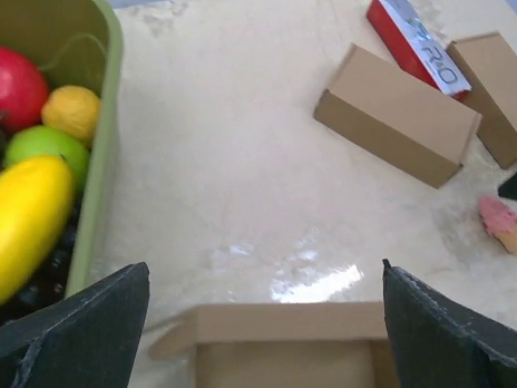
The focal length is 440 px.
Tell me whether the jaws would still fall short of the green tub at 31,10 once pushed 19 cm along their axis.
yep

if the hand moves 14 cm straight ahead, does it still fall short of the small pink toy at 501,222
yep

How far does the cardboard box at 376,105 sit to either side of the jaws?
right 11.2 cm

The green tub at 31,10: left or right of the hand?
left

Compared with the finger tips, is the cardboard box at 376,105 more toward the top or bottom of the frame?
top

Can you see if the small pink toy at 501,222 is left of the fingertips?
nope

